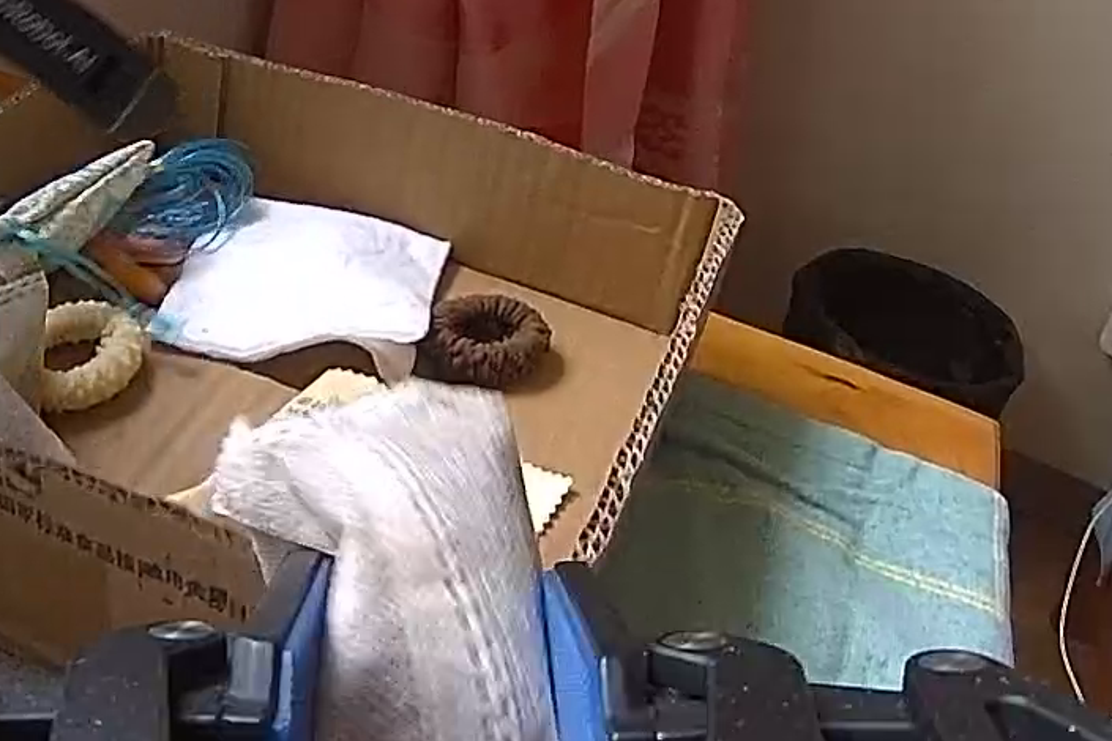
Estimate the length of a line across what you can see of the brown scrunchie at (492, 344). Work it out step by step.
Physical span ≈ 4.0 cm
Opposite edges: (431, 330), (546, 349)
Apparent span = √((546 - 431)² + (349 - 330)²) = 117 px
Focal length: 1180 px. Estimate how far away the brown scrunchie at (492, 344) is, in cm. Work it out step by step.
Distance from the camera = focal length × physical span / apparent span = 1180 × 4.0 / 117 = 40.3 cm
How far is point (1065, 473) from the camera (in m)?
1.248
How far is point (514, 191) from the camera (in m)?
0.449
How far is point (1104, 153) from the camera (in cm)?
108.2
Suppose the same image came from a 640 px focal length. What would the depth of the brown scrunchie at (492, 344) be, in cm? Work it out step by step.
Distance from the camera = focal length × physical span / apparent span = 640 × 4.0 / 117 = 21.9 cm
